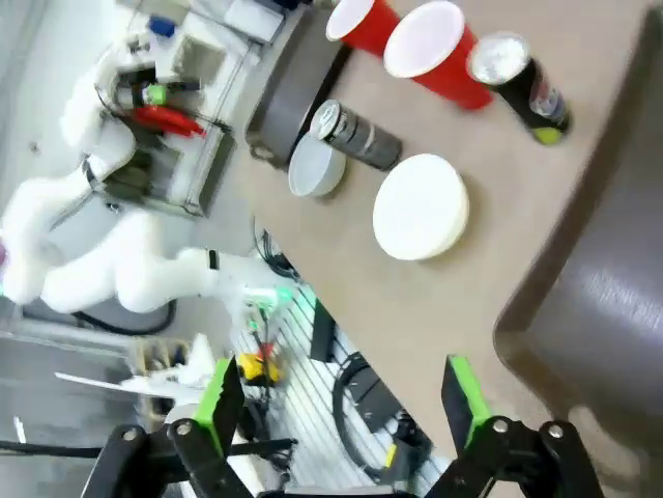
Between the point at (408, 276) and the back can at (519, 83), the greater distance from the camera belongs to the point at (408, 276).
Judging by eye, the point at (578, 133) is 11 in from the camera.
The segment joining the back can at (519, 83) and the point at (578, 133) has a length of 4 in.
Checking the point at (532, 168) against the point at (490, 434), the one with less depth is the point at (490, 434).
The point at (539, 356) has a depth from the camera of 11 in.
For the point at (175, 203) versus the point at (438, 369), closer to the camera is the point at (438, 369).
